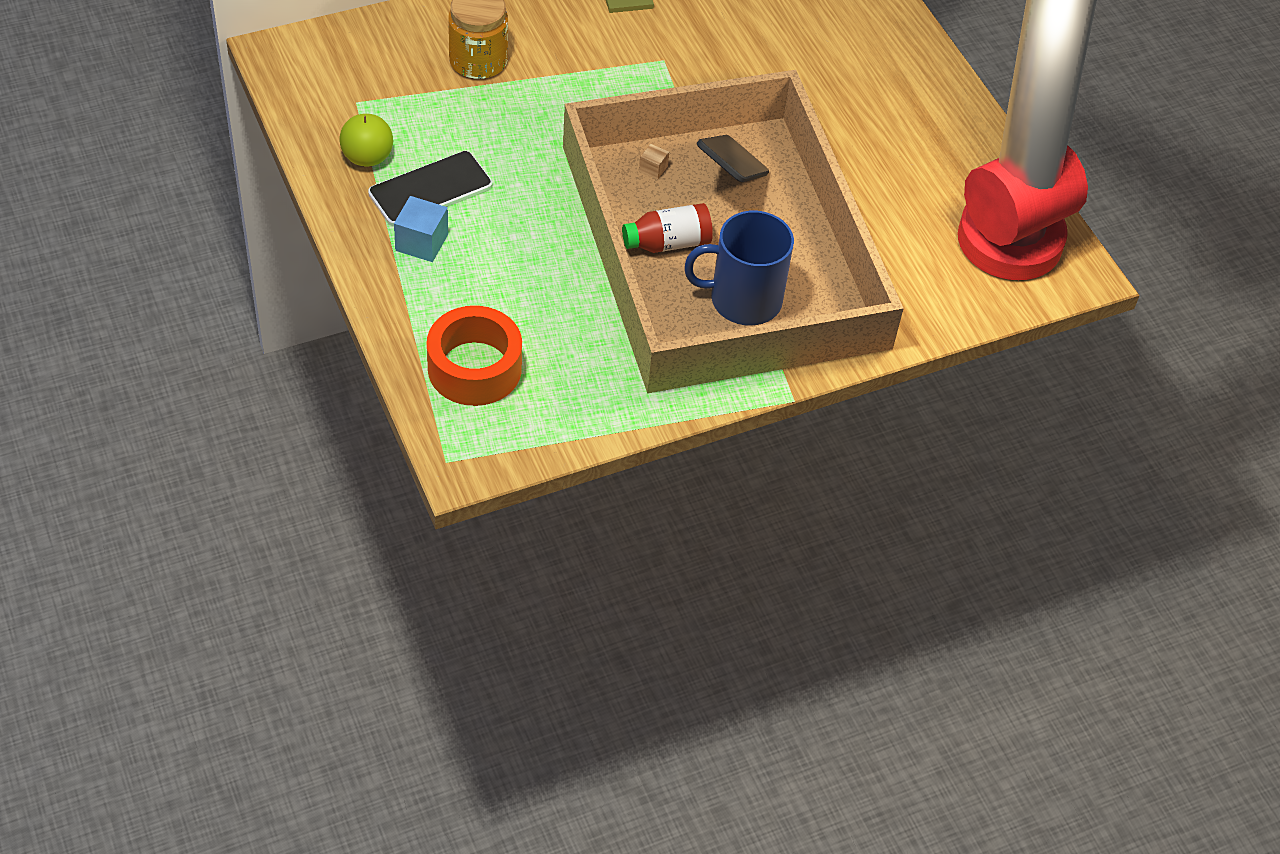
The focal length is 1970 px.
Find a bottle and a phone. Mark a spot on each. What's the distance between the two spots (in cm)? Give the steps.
Bottle: pixel (670, 229), depth ~ 234.6 cm
Phone: pixel (432, 184), depth ~ 241.8 cm
Offset across the image ~ 29.7 cm
Depth offset = 241.8 - 234.6 = 7.2 cm
Total distance = sqrt(offset across the image**2 + depth offset**2) = sqrt(29.7**2 + 7.2**2) = 30.6 cm
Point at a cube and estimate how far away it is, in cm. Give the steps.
Pixel: (421, 228)
Edges: (412, 255), (429, 202)
Size in the image = sqrt((429 - 412)**2 + (255 - 202)**2) = 56 px
Real size ~ 6.5 cm
Depth = focal length * real size / size in the image = 1970 * 6.5 / 56 = 228.7 cm
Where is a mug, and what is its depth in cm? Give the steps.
Pixel: (742, 280)
Edges: (713, 302), (790, 230)
Size in the image = sqrt((790 - 713)**2 + (302 - 230)**2) = 105 px
Real size ~ 12.4 cm
Depth = focal length * real size / size in the image = 1970 * 12.4 / 105 = 232.6 cm
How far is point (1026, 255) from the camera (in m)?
2.373
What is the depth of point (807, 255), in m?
2.394
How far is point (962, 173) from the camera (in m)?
2.497
